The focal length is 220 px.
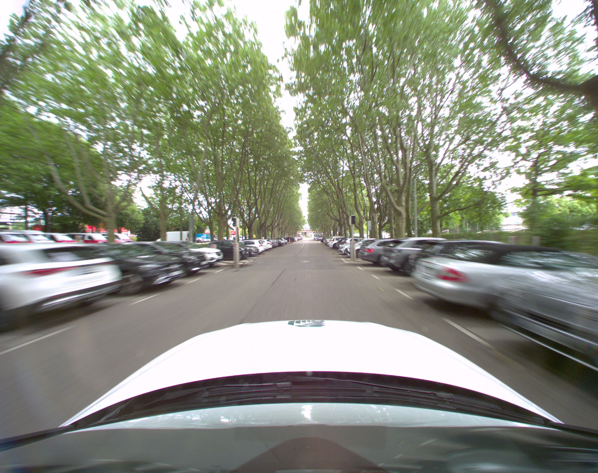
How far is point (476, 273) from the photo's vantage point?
418 centimetres

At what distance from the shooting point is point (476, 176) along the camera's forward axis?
88.5ft

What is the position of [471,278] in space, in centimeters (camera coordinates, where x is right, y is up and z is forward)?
(316, -81, 421)

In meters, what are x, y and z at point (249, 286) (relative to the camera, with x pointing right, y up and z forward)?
(-1.71, -1.60, 7.14)

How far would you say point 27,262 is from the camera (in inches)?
168

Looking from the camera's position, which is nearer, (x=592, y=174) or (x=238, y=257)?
(x=238, y=257)

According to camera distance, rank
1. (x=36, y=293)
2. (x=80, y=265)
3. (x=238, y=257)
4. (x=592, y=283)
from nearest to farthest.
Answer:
(x=592, y=283)
(x=36, y=293)
(x=80, y=265)
(x=238, y=257)

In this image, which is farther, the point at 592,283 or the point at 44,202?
the point at 44,202

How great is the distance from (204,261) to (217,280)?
88.0 inches

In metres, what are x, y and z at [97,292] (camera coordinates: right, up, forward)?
(-4.62, -1.26, 5.02)

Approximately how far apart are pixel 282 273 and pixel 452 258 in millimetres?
6379

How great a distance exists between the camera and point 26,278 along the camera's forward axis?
412 centimetres

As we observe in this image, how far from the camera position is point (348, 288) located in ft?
21.5

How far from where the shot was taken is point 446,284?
4287mm

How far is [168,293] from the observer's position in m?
6.61

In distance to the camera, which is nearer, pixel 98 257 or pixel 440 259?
pixel 440 259

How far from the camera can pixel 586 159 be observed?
2322cm

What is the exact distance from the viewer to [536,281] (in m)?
2.82

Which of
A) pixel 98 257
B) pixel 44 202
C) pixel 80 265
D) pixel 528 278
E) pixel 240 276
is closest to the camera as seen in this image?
pixel 528 278

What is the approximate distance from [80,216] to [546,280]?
53.1m

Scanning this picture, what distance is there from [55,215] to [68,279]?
49718 mm

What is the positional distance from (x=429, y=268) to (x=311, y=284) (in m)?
3.50

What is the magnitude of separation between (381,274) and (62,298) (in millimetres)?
9081
